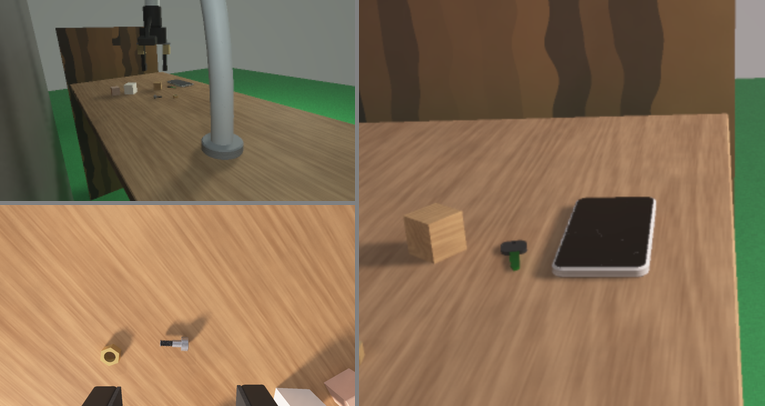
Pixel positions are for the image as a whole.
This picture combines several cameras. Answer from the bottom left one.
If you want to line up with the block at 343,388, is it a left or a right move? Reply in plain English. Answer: Going by the photo, right.
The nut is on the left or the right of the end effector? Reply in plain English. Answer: My answer: left.
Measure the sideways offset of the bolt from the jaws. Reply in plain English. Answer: That's 2 mm left.
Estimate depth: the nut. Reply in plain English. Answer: About 226 mm.
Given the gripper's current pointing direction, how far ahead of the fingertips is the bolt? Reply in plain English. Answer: 104 mm in the pointing direction.
